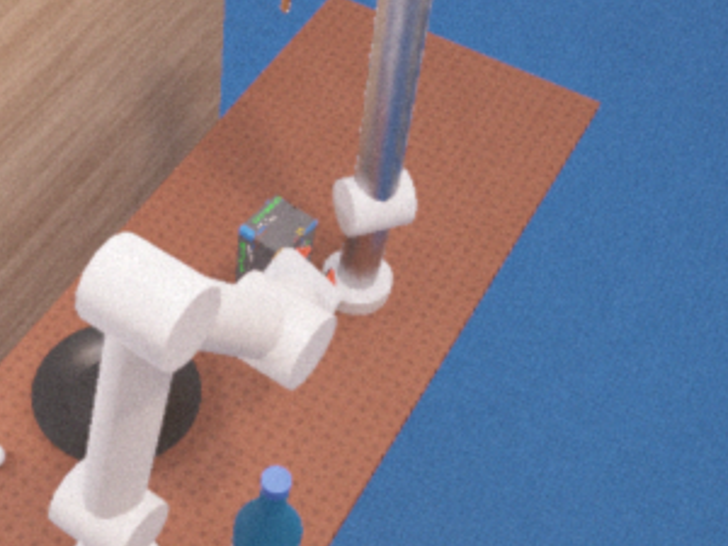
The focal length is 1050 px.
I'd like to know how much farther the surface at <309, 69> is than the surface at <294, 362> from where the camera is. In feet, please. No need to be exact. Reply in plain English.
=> The depth of the surface at <309, 69> minus the depth of the surface at <294, 362> comes out to 3 feet.
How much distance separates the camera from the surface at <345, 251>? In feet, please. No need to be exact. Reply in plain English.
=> The depth at the surface at <345, 251> is 5 feet.
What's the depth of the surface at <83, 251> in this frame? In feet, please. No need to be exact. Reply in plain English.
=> The estimated depth of the surface at <83, 251> from the camera is 7 feet.
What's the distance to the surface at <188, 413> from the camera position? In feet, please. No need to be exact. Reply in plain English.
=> Measured from the camera, the surface at <188, 413> is 5 feet away.
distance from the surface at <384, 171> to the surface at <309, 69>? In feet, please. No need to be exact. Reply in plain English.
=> Between the surface at <384, 171> and the surface at <309, 69>, the distance is 2 feet.
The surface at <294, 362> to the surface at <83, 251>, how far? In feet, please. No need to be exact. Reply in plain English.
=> The surface at <294, 362> and the surface at <83, 251> sit about 4 feet from each other.
